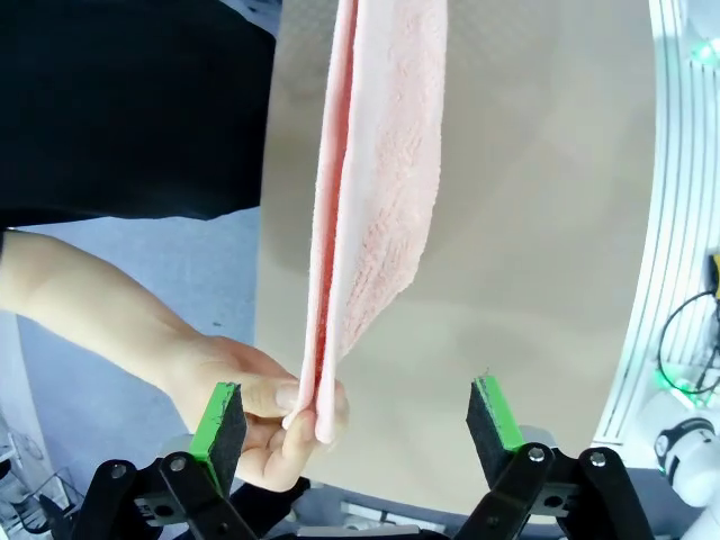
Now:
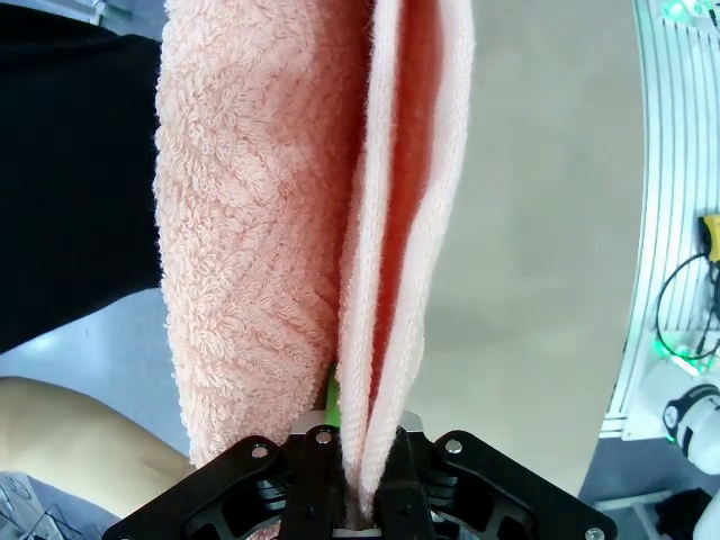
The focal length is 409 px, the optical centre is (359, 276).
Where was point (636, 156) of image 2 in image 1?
[643, 190]
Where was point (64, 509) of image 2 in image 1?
[74, 473]
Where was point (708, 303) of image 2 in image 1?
[712, 341]
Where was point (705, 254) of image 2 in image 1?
[713, 292]
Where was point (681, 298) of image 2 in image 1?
[685, 333]
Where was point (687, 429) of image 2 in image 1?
[675, 458]
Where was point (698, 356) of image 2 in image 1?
[697, 390]
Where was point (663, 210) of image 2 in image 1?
[674, 246]
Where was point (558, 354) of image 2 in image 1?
[554, 367]
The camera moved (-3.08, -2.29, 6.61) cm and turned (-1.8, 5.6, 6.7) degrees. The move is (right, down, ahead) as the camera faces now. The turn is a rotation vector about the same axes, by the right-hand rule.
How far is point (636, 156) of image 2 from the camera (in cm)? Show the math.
Match in image 1: (643, 190)
Lens distortion: too large to triangulate
Depth by eye: about 44.5 cm
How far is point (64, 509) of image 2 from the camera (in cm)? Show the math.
Match in image 1: (74, 473)
Lens distortion: too large to triangulate
Depth by eye: about 223.2 cm
